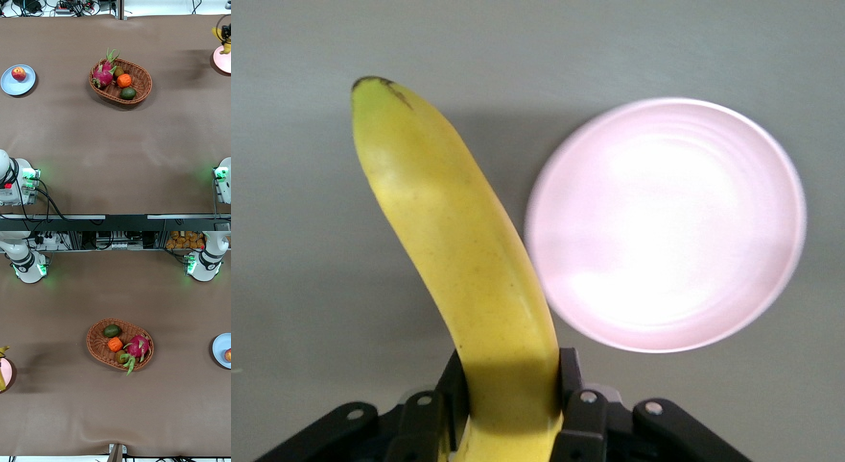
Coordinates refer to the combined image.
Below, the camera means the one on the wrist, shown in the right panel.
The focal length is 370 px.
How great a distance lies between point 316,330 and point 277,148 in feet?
0.569

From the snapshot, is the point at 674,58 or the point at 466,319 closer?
the point at 466,319

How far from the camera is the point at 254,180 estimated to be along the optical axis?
0.316 metres

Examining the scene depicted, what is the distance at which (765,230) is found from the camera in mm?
276

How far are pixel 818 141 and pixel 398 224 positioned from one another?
0.295m

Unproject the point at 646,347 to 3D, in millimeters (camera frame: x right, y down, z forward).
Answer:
(87, 94, 304)

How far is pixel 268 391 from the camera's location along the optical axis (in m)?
0.389

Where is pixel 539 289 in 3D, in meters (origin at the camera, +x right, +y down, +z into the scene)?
(0.000, 0.020, 0.131)

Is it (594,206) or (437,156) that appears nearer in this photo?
(437,156)

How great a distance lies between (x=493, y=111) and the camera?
11.06 inches

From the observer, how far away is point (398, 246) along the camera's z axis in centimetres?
32.3

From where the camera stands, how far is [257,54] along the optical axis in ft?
0.932

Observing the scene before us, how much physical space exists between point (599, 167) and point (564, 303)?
0.111 metres

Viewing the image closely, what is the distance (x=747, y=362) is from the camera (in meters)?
0.327

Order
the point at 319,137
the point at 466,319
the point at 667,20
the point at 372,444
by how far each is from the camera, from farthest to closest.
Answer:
the point at 319,137 → the point at 667,20 → the point at 466,319 → the point at 372,444

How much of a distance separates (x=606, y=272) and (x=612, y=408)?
188 mm

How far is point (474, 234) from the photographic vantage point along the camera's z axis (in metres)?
0.118

